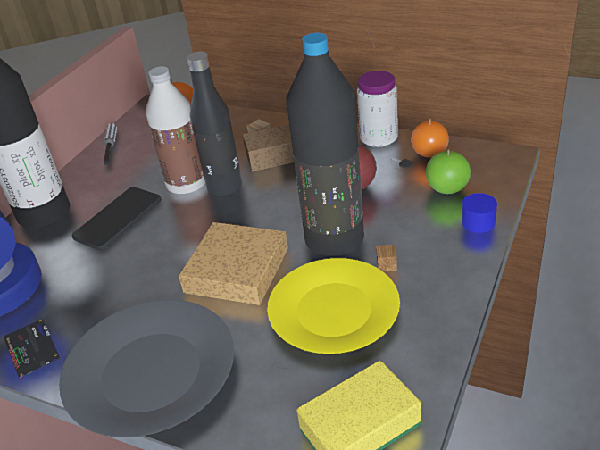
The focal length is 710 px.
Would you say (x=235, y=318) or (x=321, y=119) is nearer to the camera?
(x=321, y=119)

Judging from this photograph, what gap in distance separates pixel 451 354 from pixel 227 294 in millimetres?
305

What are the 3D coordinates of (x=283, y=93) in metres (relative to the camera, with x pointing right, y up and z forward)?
(-0.037, 0.294, 1.591)

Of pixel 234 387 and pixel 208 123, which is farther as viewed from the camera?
pixel 208 123

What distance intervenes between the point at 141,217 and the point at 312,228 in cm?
30.1

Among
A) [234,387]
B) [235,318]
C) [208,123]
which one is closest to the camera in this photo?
[234,387]

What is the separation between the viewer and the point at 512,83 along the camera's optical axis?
135.3cm

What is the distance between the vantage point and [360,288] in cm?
95.2

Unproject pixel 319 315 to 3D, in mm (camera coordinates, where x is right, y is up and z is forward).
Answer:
(25, -117, 923)

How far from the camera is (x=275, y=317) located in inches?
36.01

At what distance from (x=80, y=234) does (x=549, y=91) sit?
878 millimetres

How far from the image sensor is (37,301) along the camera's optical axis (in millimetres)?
1008

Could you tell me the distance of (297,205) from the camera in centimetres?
111.6

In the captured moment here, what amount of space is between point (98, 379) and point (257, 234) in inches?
11.56

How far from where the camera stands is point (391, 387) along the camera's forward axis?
77.9 cm

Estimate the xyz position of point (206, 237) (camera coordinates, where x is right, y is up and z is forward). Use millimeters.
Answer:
(-134, -19, 1025)

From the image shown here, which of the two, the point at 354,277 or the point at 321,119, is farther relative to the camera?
the point at 354,277

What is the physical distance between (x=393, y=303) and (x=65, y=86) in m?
0.713

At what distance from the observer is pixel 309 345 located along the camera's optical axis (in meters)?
0.873

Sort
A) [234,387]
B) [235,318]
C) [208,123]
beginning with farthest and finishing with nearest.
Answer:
[208,123] → [235,318] → [234,387]

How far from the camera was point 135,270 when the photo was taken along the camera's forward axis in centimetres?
103.8

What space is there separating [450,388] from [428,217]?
0.315 meters

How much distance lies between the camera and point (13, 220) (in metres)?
1.167
